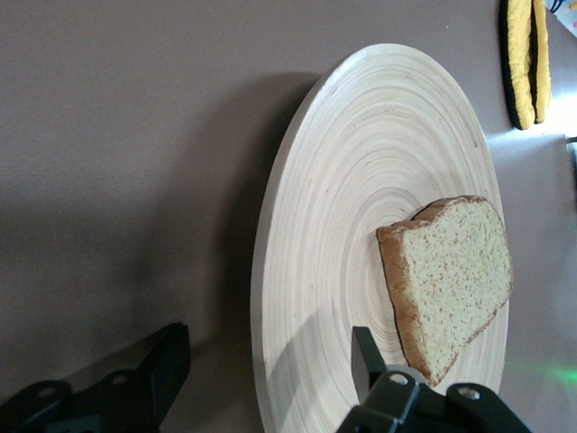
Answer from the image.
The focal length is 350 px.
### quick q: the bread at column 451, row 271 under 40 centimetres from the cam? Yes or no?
yes

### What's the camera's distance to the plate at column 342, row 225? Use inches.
8.2 inches

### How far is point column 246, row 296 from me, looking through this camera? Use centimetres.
18.2 centimetres

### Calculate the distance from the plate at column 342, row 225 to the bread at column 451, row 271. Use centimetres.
11.4 centimetres

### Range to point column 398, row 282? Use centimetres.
24.0 centimetres

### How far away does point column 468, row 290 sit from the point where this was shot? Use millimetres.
278 millimetres

